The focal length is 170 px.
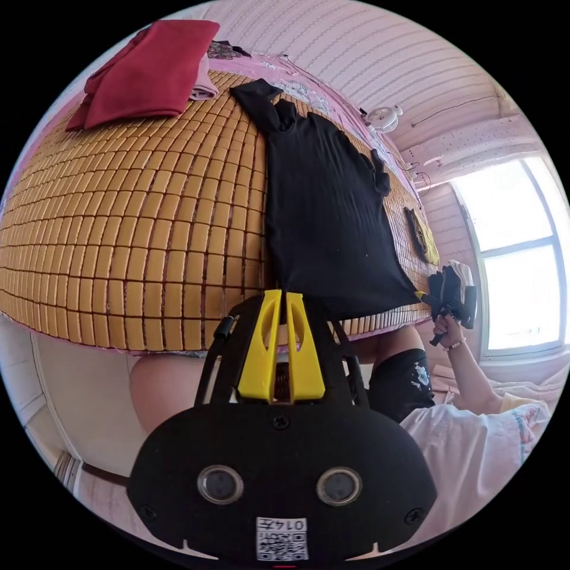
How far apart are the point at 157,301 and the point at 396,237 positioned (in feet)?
2.272

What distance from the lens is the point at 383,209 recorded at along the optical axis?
482 millimetres

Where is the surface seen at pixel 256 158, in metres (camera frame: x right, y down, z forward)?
(-0.058, -0.244, 0.249)

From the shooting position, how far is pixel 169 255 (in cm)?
17.0

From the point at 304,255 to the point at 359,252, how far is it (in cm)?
15.8

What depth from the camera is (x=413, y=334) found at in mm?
517

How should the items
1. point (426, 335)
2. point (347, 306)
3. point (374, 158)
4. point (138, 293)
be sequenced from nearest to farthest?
1. point (138, 293)
2. point (347, 306)
3. point (374, 158)
4. point (426, 335)

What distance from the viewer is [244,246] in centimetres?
22.0

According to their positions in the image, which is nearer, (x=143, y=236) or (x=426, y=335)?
(x=143, y=236)

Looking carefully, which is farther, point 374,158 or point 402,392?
point 374,158

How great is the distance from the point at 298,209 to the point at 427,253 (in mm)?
729

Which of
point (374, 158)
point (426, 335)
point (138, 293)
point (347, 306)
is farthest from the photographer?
point (426, 335)

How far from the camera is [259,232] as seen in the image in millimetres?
235

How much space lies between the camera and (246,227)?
0.225 meters

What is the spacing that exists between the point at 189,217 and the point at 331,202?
0.907 feet

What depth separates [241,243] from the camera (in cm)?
21.9

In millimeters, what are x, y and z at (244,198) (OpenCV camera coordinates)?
(-66, -141, 229)

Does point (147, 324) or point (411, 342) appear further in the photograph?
point (411, 342)

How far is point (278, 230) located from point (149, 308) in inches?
8.13

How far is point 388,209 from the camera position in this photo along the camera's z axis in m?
0.532

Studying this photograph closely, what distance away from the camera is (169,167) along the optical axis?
169 mm

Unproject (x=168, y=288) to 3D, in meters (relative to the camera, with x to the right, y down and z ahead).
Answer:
(-0.139, -0.002, 0.166)

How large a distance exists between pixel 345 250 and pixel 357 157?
39.1 centimetres
